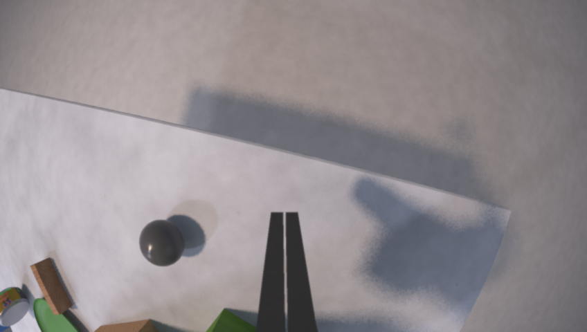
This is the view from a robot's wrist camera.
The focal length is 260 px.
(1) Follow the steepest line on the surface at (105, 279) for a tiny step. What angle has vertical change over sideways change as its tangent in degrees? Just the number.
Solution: 0
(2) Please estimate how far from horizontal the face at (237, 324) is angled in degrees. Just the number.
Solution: 90
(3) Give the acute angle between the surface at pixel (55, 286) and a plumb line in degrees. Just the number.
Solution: 0
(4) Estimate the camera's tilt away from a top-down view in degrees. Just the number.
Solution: 5
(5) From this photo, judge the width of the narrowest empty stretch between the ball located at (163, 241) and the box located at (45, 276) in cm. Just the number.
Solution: 21.6
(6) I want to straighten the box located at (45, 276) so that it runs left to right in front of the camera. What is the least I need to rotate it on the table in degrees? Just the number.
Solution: 69
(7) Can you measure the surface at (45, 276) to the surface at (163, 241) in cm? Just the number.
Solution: 25.0
